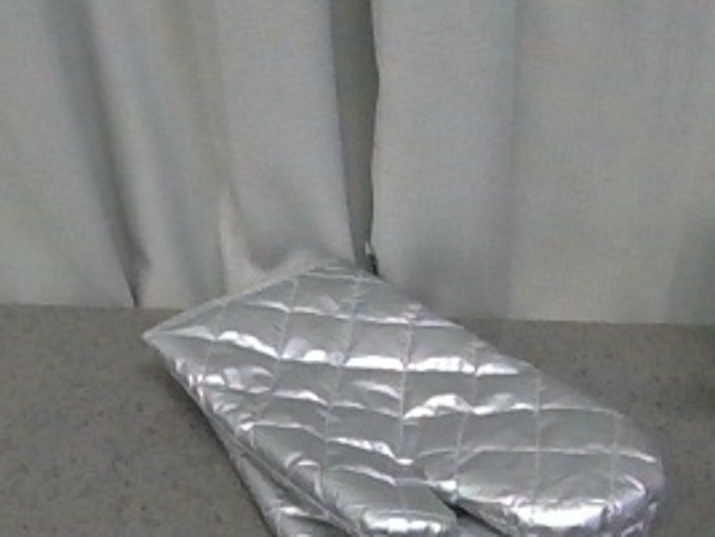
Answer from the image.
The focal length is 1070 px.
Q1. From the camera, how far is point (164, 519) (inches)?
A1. 20.2 in or so.

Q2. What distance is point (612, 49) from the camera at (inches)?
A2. That's 24.1 in.

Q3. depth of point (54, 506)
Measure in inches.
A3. Close to 20.4 in.

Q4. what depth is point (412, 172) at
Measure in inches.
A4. Looks like 24.6 in.

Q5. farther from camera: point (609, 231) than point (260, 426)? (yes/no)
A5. Yes.

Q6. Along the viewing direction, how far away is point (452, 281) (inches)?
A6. It's about 26.6 in away.

